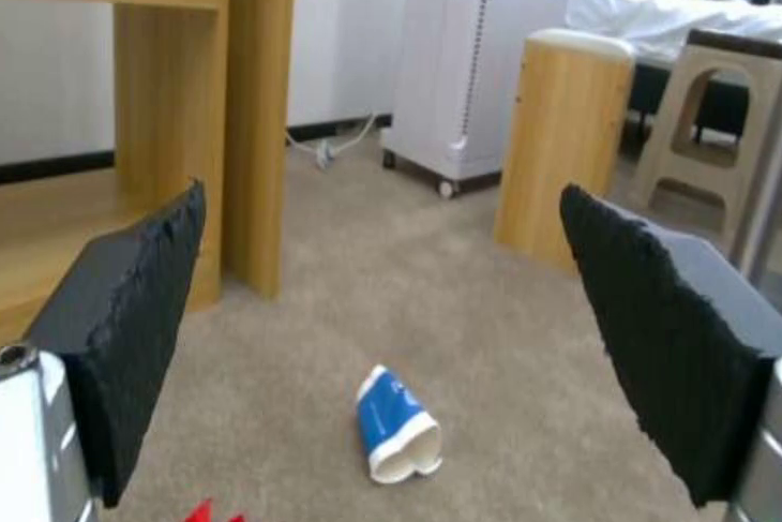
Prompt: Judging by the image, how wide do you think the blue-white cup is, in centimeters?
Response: 9.5 cm

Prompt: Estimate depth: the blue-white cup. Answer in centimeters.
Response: 64.0 cm

